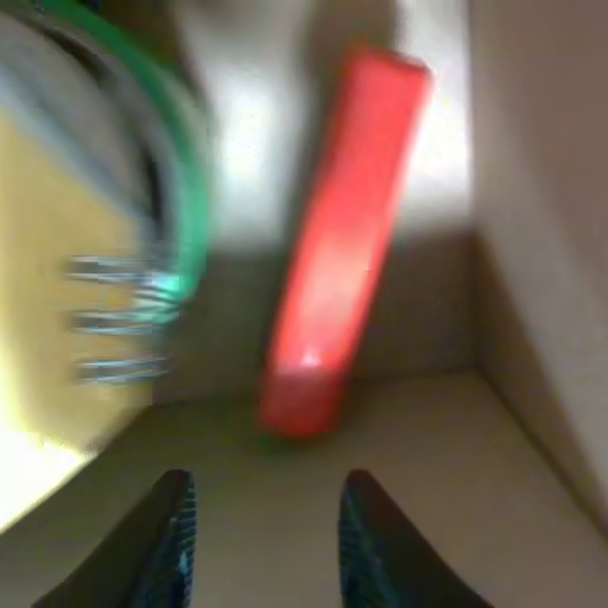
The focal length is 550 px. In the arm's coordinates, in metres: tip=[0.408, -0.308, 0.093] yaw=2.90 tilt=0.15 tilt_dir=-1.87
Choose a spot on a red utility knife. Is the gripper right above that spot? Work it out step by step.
Red utility knife: at (385, 81)
Where the gripper would land: (259, 315)
Offset right in the picture ~ 0.029 m
Offset up in the picture ~ 0.073 m
Picture right, in the arm's axes = (cos(yaw), sin(yaw)) = (cos(2.90), sin(2.90)) = (-0.971, 0.239)
Picture up, in the arm's axes = (-sin(yaw), cos(yaw)) = (-0.239, -0.971)
Move = offset right * picture right + offset up * picture up = 0.029 * (-0.971, 0.239) + 0.073 * (-0.239, -0.971) = (-0.046, -0.064) m
Target = tip + move = (0.408, -0.308) + (-0.046, -0.064) = (0.362, -0.372) m
Length of the move = sqrt((-0.046)**2 + (-0.064)**2) = 0.079 m
Lined up (within 0.02 m)? 0.079 >= 0.02, so no
